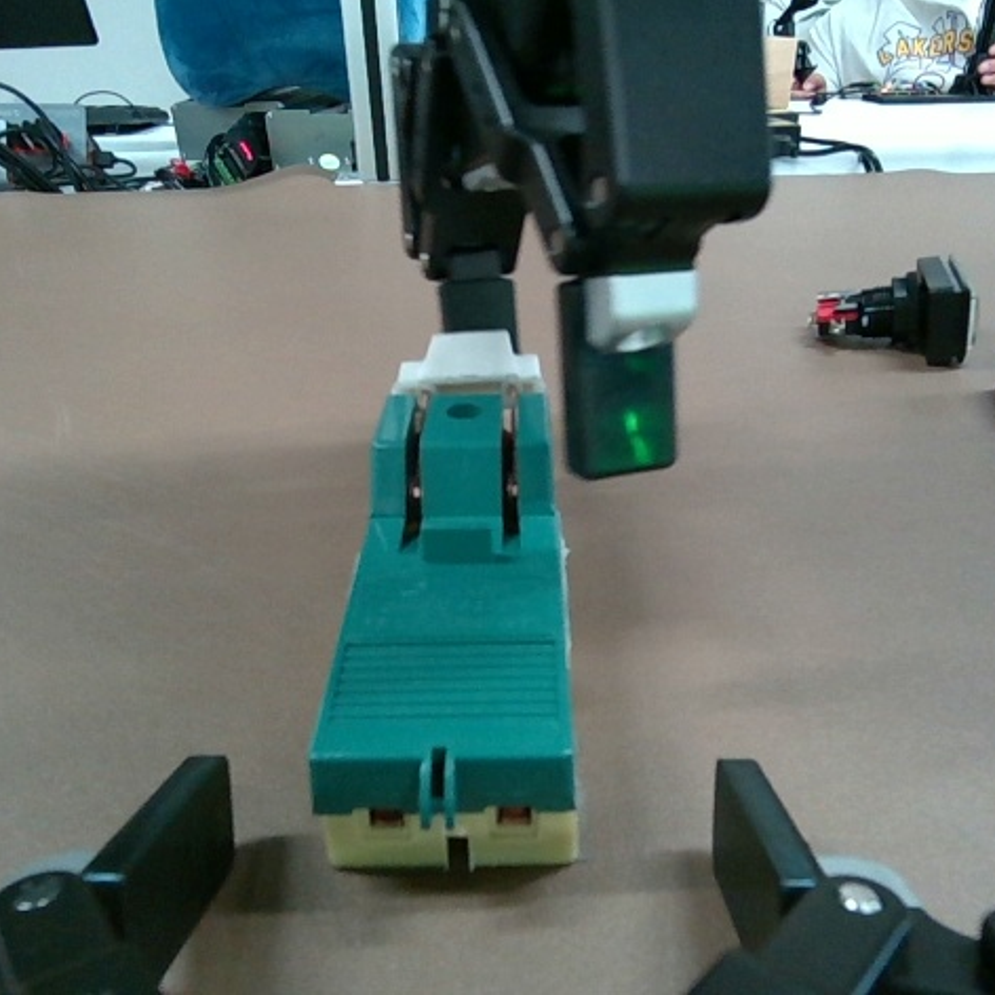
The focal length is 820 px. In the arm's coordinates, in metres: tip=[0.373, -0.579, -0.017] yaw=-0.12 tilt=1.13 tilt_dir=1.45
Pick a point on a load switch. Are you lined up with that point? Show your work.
Load switch: at (450, 654)
Going straight down, the gripper lands at: (476, 807)
Gap right in the picture ≈ -0.002 m
Gap up in the picture ≈ 0.004 m
Picture right, in the arm's axes = (cos(yaw), sin(yaw)) = (cos(-0.12), sin(-0.12)) = (0.993, -0.120)
Picture up, in the arm's axes = (-sin(yaw), cos(yaw)) = (0.120, 0.993)
Move = gap right × picture right + gap up × picture up = -0.002 × (0.993, -0.120) + 0.004 × (0.120, 0.993) = (-0.002, 0.004) m
Goal = tip + move = (0.373, -0.579) + (-0.002, 0.004) = (0.371, -0.575) m
Length of the move = √((-0.002)² + 0.004²) = 0.004 m
Lined up (within 0.02 m)? 0.004 < 0.02, so yes
